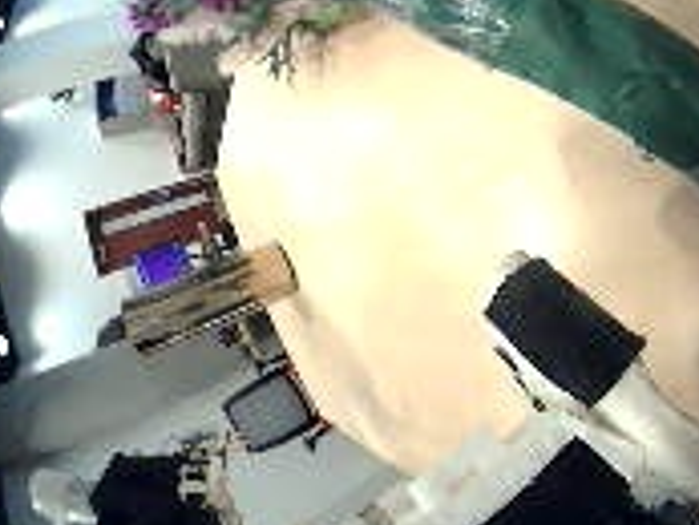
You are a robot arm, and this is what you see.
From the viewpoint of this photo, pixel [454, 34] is 8.2 cm away.
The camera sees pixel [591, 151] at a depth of 11.2 cm.
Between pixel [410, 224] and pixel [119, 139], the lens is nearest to pixel [410, 224].
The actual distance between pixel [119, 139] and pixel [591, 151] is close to 499.3 cm.
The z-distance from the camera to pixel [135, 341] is 40.9 cm.
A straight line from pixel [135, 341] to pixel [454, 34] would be 52.2 cm long.
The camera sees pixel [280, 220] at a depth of 49.7 cm.
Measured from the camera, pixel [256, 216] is 60.8 cm away.
